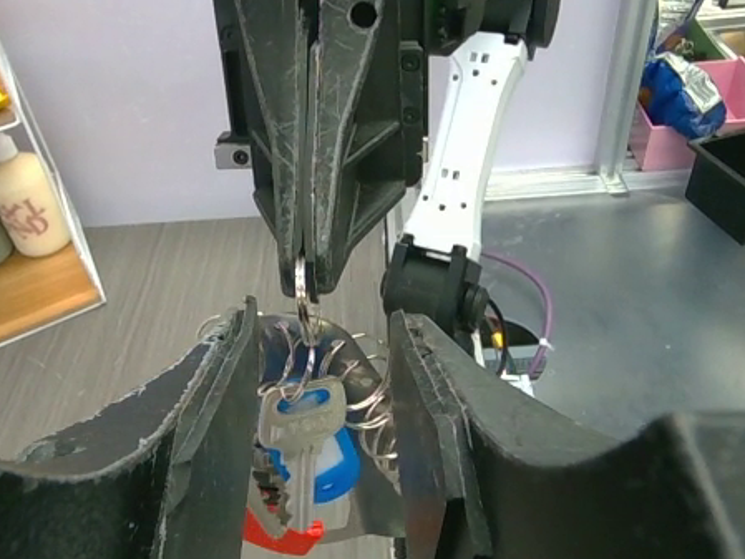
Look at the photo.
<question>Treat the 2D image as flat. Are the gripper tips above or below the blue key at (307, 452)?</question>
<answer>above</answer>
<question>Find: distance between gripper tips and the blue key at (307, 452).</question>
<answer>1.7 in</answer>
